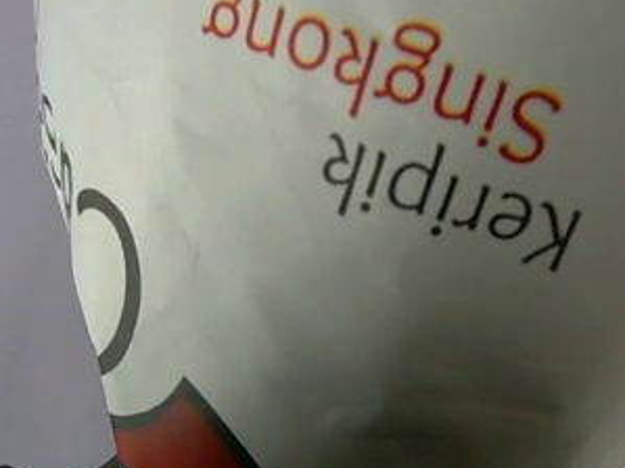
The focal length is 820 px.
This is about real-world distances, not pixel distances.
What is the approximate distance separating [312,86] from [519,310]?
0.086ft

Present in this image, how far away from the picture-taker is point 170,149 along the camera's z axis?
7.2 cm

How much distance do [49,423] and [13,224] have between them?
0.20m

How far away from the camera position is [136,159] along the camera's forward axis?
0.244 feet

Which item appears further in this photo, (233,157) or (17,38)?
(17,38)

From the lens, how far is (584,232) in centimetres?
7.0

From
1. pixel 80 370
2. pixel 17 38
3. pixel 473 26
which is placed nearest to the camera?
pixel 473 26

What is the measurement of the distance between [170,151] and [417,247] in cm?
2.3

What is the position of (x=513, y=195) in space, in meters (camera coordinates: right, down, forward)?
(0.017, -0.003, 0.068)

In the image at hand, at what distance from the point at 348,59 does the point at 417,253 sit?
0.02m

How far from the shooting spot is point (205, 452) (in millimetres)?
76

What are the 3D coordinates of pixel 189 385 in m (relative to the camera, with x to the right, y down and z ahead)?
(-0.012, 0.014, 0.076)

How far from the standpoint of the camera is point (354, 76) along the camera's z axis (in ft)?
0.22

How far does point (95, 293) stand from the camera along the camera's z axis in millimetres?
81

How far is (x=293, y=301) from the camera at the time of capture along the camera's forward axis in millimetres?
72

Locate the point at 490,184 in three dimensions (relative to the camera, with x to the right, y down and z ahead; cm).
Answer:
(1.5, -0.4, 6.8)

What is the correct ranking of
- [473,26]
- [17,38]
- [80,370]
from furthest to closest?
[80,370] → [17,38] → [473,26]

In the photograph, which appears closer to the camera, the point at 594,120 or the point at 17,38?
the point at 594,120

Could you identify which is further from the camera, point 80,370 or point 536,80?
point 80,370

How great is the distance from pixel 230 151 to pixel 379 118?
0.51 inches

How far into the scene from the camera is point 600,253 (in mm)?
71

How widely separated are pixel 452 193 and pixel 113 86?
32 millimetres

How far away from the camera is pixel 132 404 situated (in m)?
0.08
